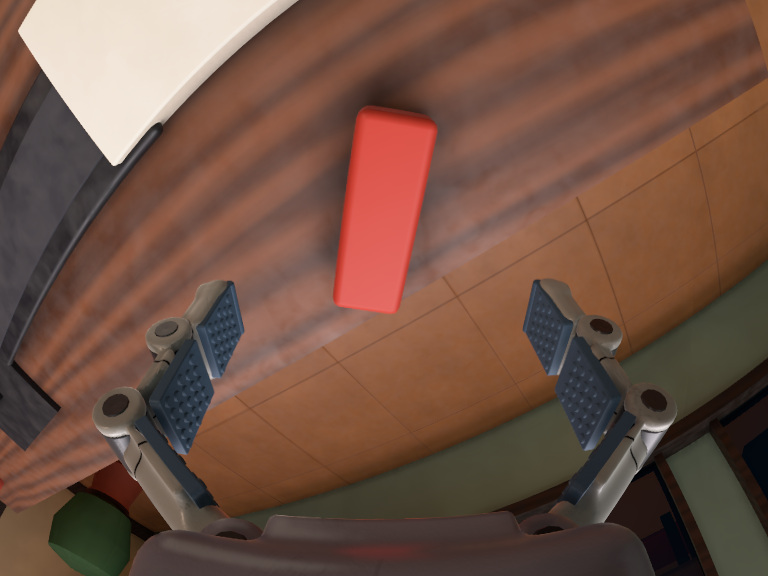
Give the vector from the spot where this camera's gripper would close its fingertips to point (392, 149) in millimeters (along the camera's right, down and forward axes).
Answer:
(6, -106, 131)

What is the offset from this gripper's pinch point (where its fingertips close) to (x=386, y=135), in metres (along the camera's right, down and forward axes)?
(0.002, -0.115, 0.126)

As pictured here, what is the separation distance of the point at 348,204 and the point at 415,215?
0.052 metres

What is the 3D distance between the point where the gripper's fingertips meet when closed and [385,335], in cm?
123.4

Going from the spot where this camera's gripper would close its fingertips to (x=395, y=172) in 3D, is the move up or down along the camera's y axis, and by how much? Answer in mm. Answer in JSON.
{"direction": "up", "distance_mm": 91}

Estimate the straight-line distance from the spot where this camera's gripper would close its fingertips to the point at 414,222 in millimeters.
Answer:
172

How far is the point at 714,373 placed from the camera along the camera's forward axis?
3.557ft

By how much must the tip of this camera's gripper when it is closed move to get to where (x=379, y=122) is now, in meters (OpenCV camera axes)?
(-0.003, -0.123, 0.121)

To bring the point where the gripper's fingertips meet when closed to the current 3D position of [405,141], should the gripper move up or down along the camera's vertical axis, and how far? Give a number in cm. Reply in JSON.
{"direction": "up", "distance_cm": 11.1}

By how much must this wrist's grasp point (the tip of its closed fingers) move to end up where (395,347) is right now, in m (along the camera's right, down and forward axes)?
(0.041, 0.206, 1.250)

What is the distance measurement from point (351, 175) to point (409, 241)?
2.72 inches

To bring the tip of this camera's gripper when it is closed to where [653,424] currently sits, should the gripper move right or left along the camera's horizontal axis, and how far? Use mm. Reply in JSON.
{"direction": "right", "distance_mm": 64}

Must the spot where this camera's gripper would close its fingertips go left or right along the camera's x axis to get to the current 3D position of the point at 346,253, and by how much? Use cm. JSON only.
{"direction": "left", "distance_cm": 3.0}

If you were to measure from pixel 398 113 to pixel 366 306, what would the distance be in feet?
0.532

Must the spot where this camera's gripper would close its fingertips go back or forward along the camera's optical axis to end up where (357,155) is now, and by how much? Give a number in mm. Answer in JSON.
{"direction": "forward", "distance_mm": 134}

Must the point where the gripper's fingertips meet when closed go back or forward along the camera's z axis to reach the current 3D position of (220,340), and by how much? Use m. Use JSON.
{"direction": "back", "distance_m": 0.019}

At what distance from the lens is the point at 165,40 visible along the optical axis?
0.231m

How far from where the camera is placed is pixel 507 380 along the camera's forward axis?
1.474 meters

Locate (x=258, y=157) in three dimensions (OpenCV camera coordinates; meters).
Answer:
(-0.110, -0.115, 0.322)

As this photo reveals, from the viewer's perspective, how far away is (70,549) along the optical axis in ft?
4.177
